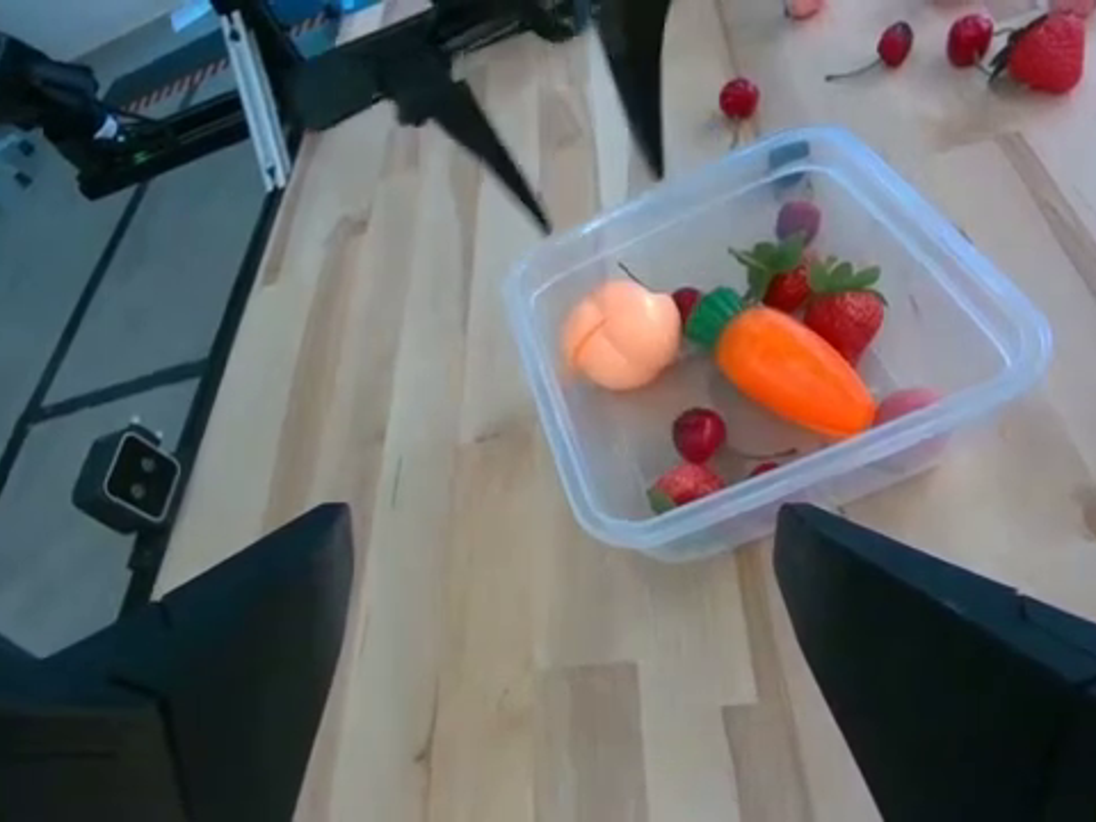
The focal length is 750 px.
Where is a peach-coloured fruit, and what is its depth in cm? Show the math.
Position in the image: (622, 336)
Edge pixels: (582, 376), (666, 292)
Size in the image = √((666 - 582)² + (376 - 292)²) = 119 px
True size ≈ 5.5 cm
Distance = focal length · true size / size in the image = 750 · 5.5 / 119 = 34.7 cm
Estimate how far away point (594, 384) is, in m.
0.373
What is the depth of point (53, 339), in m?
2.588
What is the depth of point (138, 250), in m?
2.722
